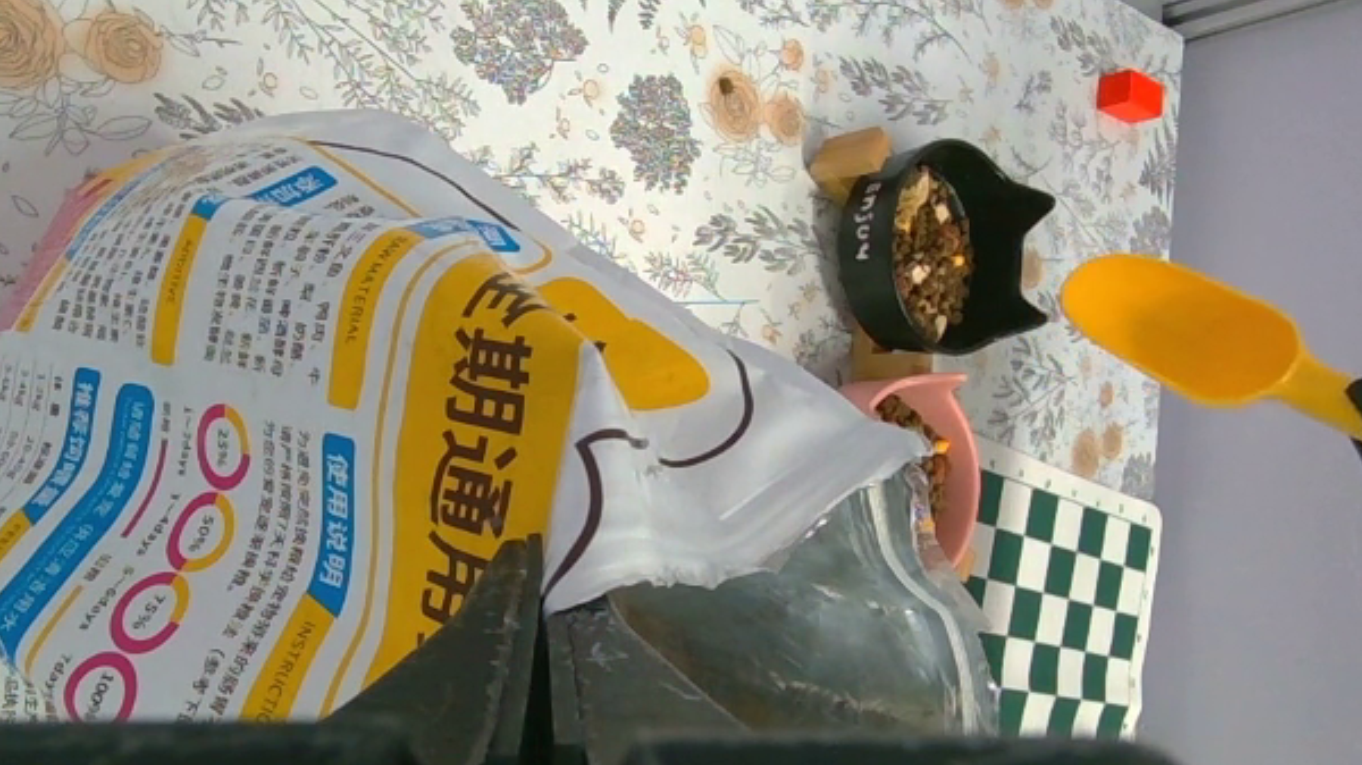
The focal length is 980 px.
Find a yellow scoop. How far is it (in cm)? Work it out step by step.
Position in the image: (1163, 314)
Opposite edges: (1203, 402), (1251, 297)
Apparent size = √((1251 − 1203)² + (402 − 297)²) = 115 px
Real size ≈ 6.1 cm
Depth = focal length × real size ÷ apparent size = 980 × 6.1 ÷ 115 = 52.0 cm
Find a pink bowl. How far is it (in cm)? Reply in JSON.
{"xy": [929, 391], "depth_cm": 56.6}
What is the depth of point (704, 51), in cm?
53.0
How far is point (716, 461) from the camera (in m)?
0.16
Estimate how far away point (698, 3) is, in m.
0.53
